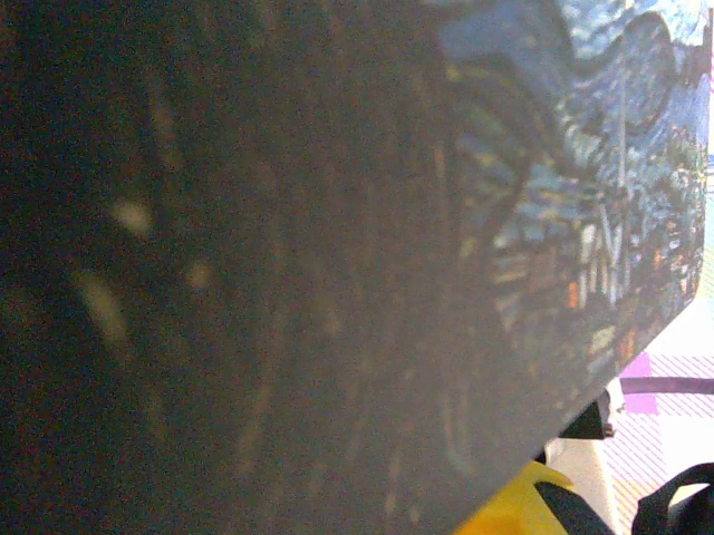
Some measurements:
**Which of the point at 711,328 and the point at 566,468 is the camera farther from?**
The point at 711,328

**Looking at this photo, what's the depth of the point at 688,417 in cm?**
60.9 centimetres

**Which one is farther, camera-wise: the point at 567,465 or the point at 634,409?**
The point at 634,409

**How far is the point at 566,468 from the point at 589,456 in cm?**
0.9 centimetres

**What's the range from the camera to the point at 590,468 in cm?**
15.4 centimetres

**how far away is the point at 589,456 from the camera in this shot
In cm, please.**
15.6 centimetres

